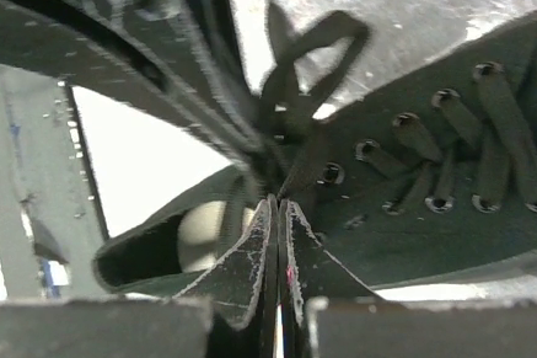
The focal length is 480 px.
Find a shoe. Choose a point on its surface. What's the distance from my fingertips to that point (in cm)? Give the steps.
Where the fingertips would meet: at (280, 214), depth: about 14.9 cm
Shoe: at (525, 153), depth: about 15.3 cm
Ahead = object depth - fingertip depth = 15.3 - 14.9 = 0.4 cm
Right of the fingertips: about 7.8 cm
Down from the fingertips: about -1.9 cm
Total distance = sqrt(ahead^2 + right^2 + down^2) = sqrt(0.4^2 + 7.8^2 + (-1.9)^2) = 8.0 cm
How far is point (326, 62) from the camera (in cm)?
24.0
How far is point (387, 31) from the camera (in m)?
0.226
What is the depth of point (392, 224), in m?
0.182
